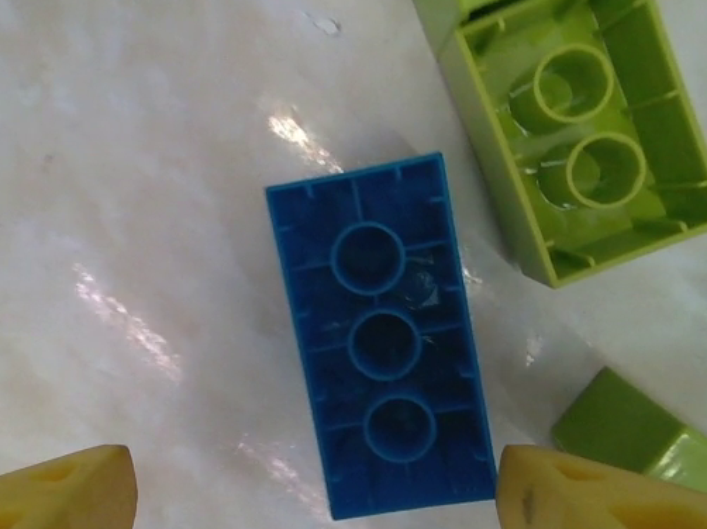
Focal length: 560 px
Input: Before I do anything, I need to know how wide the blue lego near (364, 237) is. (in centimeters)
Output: I'd say 3.2 cm.
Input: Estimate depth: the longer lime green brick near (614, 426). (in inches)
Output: Around 4.1 in.
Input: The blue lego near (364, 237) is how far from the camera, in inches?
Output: That's 4.1 in.
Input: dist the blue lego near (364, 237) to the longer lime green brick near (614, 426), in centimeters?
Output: ~6.0 cm
